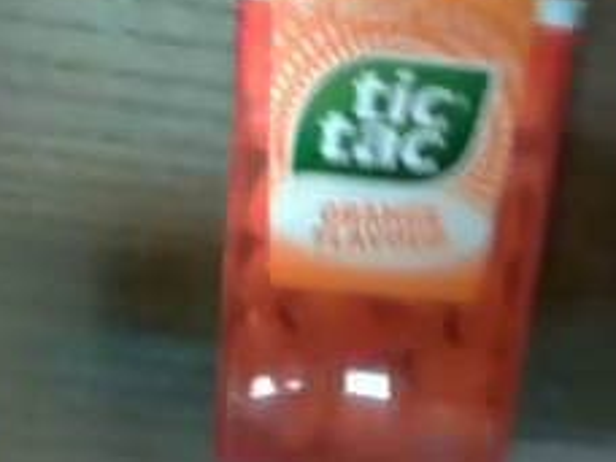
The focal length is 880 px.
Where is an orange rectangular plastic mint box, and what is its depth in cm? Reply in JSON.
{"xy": [403, 71], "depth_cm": 9.9}
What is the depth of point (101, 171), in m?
0.114
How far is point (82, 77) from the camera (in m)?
0.112
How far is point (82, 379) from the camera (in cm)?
11.9
